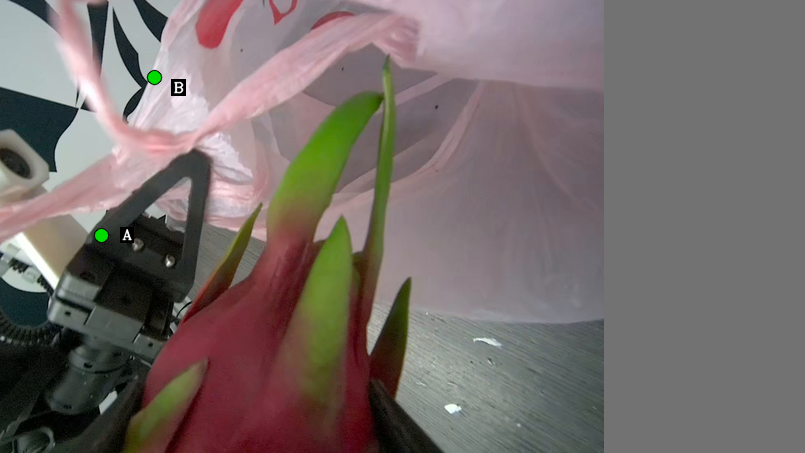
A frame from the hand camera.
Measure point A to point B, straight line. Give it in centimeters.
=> Just about 8.7 cm.
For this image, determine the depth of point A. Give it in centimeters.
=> Approximately 14.2 cm.
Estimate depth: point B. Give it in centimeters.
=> I'd say 13.5 cm.
